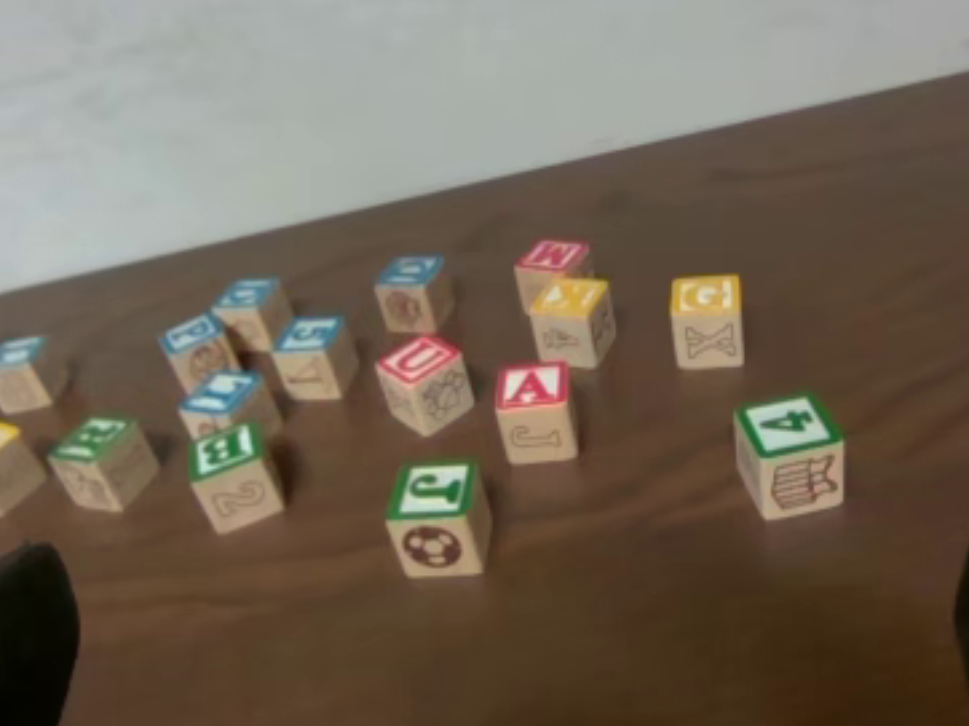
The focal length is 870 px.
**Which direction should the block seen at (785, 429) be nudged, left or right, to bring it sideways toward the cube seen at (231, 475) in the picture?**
left

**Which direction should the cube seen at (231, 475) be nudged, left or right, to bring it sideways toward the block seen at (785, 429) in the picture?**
right

